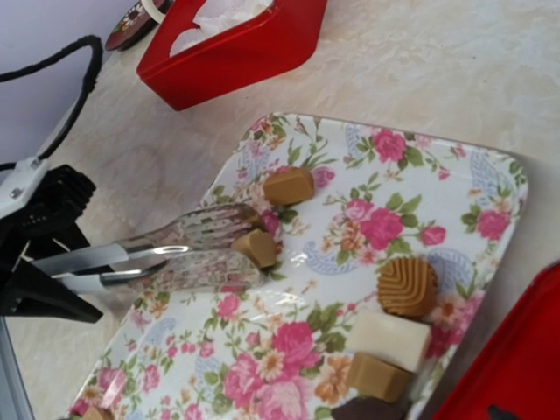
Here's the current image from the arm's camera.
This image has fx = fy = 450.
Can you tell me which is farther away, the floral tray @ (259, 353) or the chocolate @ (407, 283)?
My answer is the floral tray.
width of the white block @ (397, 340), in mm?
Somewhere near 21 mm.
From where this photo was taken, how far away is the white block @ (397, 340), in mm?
Maybe 188 mm.
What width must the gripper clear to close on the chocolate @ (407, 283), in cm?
Something like 2.7 cm.
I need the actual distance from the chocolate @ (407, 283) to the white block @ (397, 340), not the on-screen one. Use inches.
Approximately 1.0 in.
